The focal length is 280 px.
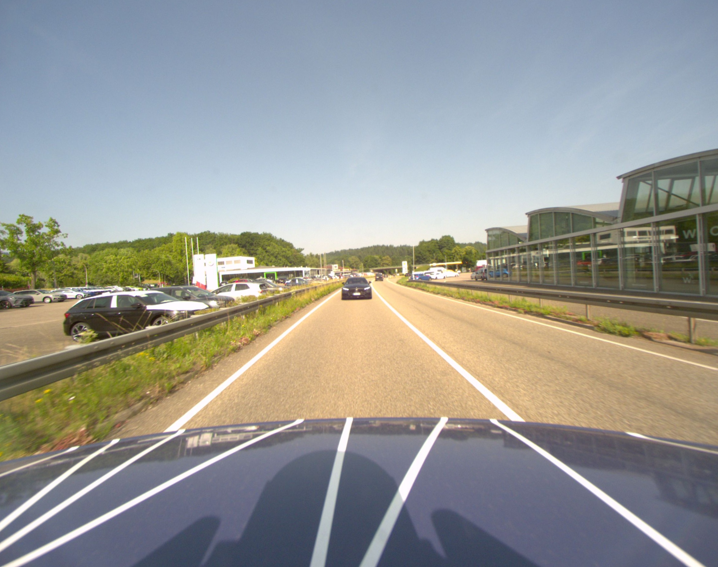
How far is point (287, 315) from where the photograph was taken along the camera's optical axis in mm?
10576

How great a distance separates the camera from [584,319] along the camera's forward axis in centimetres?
950

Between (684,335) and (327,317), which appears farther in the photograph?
(327,317)

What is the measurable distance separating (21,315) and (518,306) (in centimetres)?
2936

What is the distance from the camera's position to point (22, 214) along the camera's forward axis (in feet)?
115

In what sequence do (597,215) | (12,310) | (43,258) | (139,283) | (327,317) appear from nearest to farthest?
(327,317) < (597,215) < (12,310) < (43,258) < (139,283)

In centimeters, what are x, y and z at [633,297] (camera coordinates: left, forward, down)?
(-1358, 1437, 68)

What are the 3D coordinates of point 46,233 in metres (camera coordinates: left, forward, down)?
(43.84, 37.58, -6.95)

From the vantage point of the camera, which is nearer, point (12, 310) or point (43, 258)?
point (12, 310)

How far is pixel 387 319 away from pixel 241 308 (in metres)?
4.98

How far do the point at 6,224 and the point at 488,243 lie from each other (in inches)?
2452

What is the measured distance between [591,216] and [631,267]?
4085mm

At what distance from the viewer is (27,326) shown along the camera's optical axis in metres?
12.9

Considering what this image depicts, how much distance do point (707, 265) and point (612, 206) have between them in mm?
8599

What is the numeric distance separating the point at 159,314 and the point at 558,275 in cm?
2611

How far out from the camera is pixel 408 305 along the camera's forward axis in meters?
14.3

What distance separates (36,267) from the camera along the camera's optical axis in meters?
36.0

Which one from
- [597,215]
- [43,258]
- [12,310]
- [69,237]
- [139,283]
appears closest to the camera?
[597,215]

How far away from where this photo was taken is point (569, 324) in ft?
27.0

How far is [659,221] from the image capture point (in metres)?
14.2

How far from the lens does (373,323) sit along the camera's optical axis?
9391 mm

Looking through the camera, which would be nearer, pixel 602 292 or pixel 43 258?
pixel 602 292

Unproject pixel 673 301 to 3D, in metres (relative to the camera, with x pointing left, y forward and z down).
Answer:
(-13.49, 12.54, 0.75)
